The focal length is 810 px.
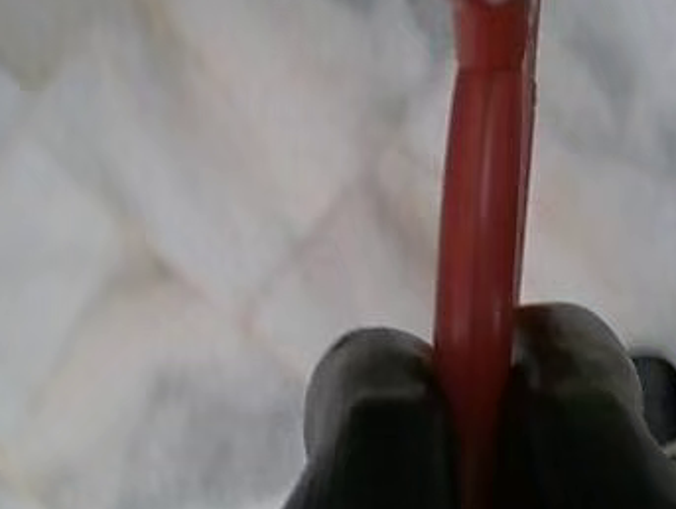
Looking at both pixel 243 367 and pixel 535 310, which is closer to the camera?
pixel 535 310

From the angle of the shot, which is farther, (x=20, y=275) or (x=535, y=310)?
(x=20, y=275)

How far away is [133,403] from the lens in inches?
26.76

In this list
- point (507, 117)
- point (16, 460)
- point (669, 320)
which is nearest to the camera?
point (507, 117)

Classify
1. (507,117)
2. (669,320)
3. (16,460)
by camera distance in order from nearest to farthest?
(507,117) < (669,320) < (16,460)

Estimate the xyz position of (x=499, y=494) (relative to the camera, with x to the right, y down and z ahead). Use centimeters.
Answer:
(1.6, 2.3, 7.4)

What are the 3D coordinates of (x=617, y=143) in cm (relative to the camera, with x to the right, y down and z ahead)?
(21.1, -8.4, 58.7)

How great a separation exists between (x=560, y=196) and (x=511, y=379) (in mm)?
539

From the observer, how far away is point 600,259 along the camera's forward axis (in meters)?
0.585

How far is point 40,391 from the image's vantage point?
0.704m

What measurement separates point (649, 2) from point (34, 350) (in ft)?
1.898

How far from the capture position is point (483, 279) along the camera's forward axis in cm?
7.9

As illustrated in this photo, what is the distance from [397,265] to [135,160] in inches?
9.53

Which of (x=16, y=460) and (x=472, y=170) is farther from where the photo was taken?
(x=16, y=460)

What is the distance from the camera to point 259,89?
66.0 cm

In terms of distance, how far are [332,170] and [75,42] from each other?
0.842 feet

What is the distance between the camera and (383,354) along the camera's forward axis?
0.269ft

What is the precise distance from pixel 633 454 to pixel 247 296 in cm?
59.9

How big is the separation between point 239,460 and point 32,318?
22.4cm

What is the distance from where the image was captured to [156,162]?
2.243ft

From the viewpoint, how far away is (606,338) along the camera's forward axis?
85 millimetres

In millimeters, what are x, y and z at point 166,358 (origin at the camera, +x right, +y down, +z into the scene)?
(-142, 87, 673)

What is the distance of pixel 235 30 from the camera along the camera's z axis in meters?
0.667
